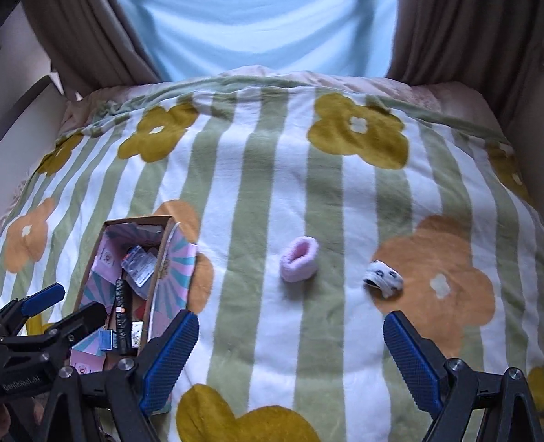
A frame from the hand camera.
the surface at (210, 430) or the surface at (216, 194) farther away: the surface at (216, 194)
the blanket at (250, 184) or the box at (159, 262) farther away: the blanket
the surface at (415, 360) or the pink sock at (299, 259) farther away: the pink sock at (299, 259)
